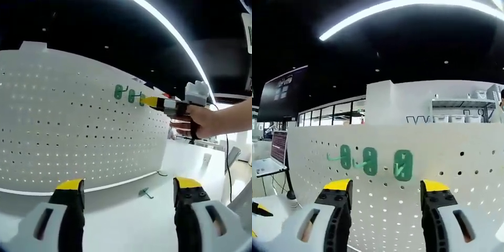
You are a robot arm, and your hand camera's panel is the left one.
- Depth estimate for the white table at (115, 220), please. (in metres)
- It's 0.192 m away.
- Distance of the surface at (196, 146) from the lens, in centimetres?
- Around 155.0 cm.
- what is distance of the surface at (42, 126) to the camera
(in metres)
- The surface at (42, 126) sits about 0.202 m away.
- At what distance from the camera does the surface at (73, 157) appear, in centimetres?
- The depth is 25.9 cm.
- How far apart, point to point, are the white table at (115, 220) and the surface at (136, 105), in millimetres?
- It comes to 350 mm.
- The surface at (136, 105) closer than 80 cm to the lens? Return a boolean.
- true
